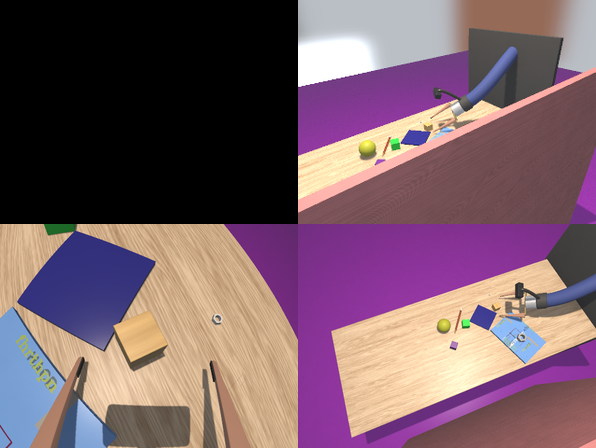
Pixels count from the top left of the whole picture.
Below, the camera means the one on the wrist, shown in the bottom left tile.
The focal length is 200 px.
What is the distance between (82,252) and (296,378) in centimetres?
28.0

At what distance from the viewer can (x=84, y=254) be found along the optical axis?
19.9cm

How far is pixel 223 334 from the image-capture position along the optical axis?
19.2 cm

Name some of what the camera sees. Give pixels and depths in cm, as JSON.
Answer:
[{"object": "nut", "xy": [219, 317], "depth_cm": 19.6}, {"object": "tile", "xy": [87, 287], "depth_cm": 18.7}, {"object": "book", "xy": [20, 392], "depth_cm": 14.4}, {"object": "block", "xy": [139, 338], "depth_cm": 15.0}]

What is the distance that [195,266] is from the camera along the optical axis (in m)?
0.21

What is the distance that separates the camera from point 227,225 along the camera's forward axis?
1600 mm

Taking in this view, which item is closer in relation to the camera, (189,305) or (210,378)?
(210,378)

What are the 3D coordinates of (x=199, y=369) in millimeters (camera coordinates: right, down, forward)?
(46, 30, 179)

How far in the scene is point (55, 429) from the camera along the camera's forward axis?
0.11 m

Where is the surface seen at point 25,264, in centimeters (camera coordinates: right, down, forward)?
(-14.6, -8.2, 19.5)

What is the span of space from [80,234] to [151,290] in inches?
4.42

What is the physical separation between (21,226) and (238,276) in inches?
11.65

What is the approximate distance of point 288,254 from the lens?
1.61 meters

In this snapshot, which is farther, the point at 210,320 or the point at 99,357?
the point at 210,320

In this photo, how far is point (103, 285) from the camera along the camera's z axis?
0.621ft

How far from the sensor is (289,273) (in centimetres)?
152.1

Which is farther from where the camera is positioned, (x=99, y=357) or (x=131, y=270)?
(x=131, y=270)

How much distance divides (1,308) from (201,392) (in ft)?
0.72
